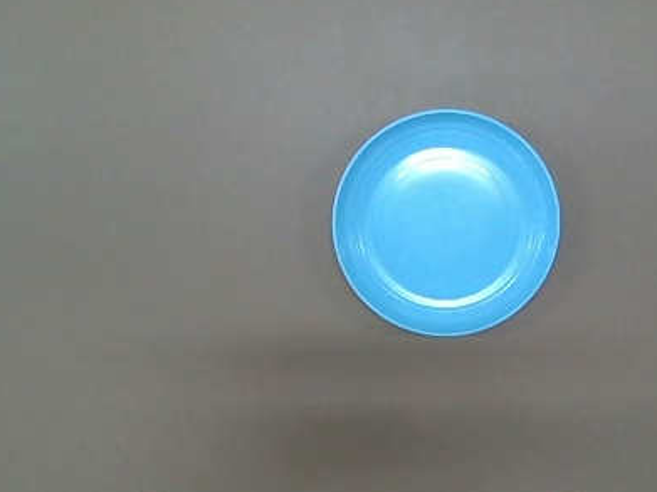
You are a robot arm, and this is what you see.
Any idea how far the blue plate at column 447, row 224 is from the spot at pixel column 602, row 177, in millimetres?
146

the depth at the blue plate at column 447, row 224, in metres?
0.576

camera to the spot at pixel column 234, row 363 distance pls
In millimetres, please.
616

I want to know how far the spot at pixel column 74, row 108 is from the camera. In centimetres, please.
61.3

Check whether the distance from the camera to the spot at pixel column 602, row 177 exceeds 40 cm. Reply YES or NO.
YES

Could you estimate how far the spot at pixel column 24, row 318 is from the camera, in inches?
25.0

